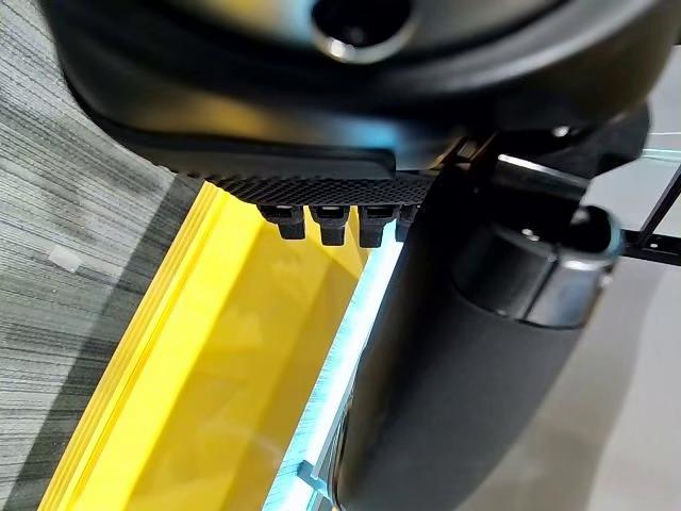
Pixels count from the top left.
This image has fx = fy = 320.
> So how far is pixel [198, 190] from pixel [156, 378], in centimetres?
35
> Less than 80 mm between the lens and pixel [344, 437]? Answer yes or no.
No.
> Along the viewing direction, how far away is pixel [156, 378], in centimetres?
50
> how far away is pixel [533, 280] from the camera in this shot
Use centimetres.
6
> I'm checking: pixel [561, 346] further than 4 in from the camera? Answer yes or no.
No.
